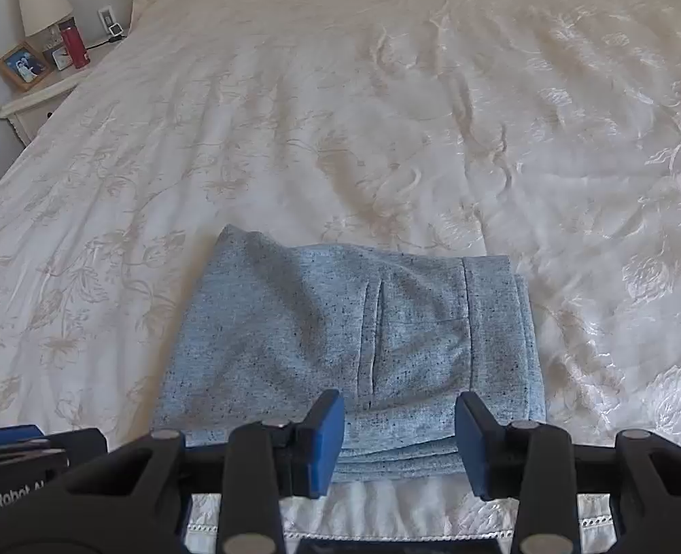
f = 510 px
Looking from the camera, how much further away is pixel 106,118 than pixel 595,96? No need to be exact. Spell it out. Thirty centimetres.
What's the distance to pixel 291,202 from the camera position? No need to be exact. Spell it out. Fifty-eight centimetres.
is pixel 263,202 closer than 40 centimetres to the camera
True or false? False.
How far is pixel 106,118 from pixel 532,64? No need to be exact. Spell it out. Eighty centimetres.
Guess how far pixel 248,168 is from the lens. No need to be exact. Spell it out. Sixty-five centimetres.
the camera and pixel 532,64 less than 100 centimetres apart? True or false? True.
